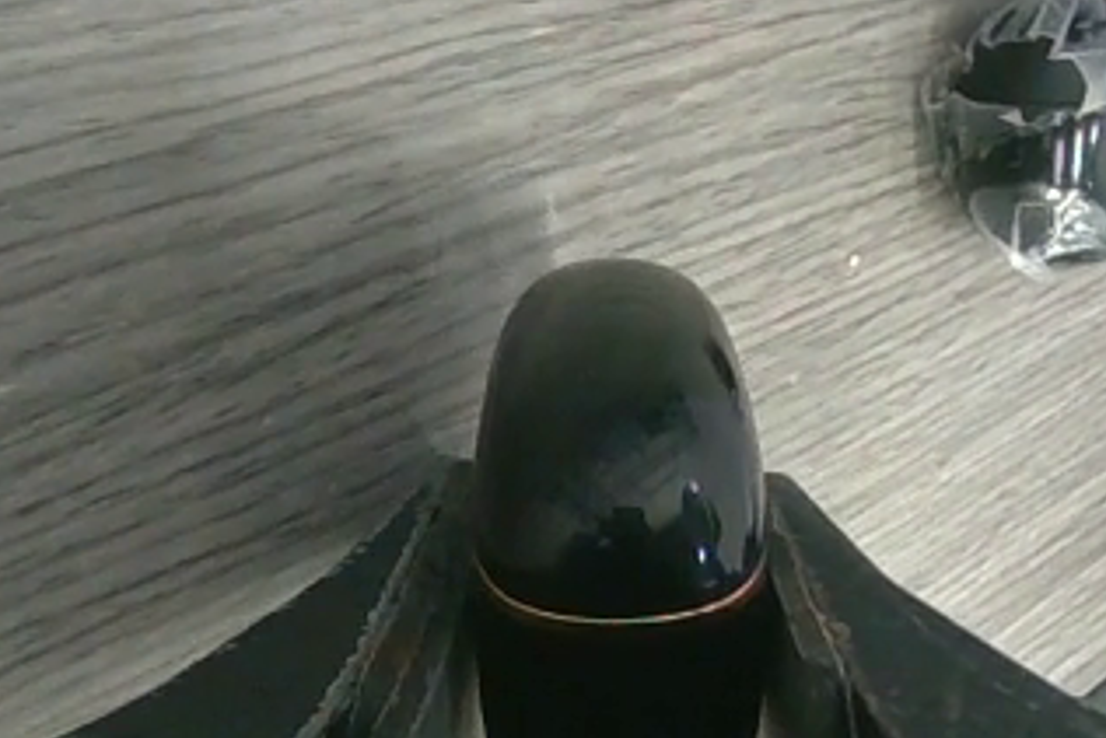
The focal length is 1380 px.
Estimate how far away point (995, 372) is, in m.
0.217
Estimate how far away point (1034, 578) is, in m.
0.240
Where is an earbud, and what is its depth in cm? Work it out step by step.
Position in the image: (621, 596)
Edges: (477, 568), (764, 568)
Apparent span = 764 - 477 = 287 px
Real span: about 2.4 cm
Distance from the camera = focal length * real span / apparent span = 1380 * 2.4 / 287 = 11.5 cm
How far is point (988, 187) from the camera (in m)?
0.184
